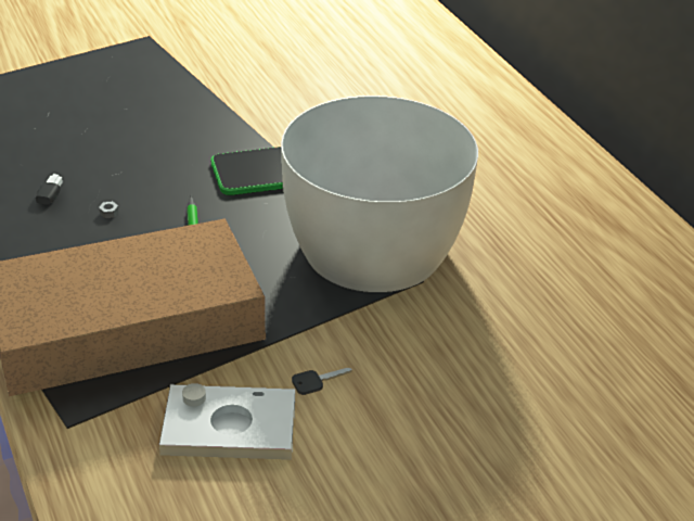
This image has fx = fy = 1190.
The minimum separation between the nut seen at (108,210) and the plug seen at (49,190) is 2.0 in.
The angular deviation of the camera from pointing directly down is 52°.
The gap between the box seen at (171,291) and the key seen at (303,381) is 2.0 in.
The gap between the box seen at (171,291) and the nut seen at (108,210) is 4.0 in.
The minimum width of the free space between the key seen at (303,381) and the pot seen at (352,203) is 3.9 in.
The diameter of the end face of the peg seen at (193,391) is 0.7 in.
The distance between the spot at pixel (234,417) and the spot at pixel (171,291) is 4.9 in.
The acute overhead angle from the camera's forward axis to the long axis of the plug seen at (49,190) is 7°.
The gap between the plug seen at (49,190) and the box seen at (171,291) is 5.5 in.
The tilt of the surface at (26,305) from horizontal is 0°.
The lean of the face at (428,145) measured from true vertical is 5°.
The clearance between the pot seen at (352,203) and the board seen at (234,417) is 5.5 in.
